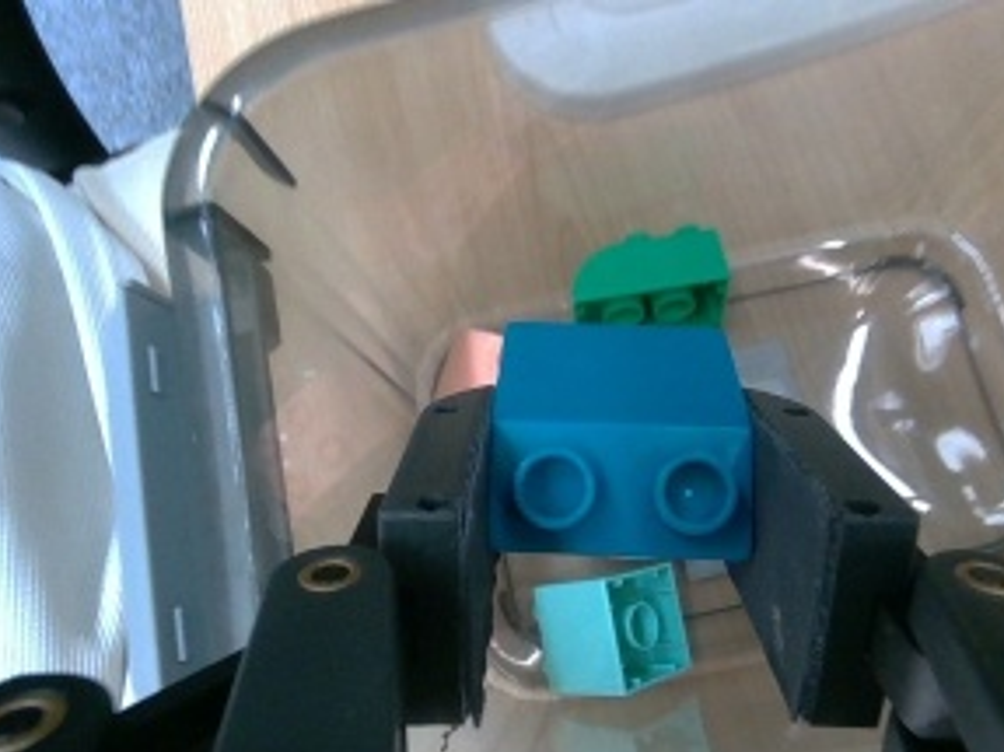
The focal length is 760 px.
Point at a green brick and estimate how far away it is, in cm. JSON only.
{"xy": [655, 285], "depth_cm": 22.8}
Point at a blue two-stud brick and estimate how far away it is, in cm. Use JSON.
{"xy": [620, 459], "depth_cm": 9.6}
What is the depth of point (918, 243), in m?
0.26
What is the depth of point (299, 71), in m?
0.15
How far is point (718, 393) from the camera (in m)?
0.11
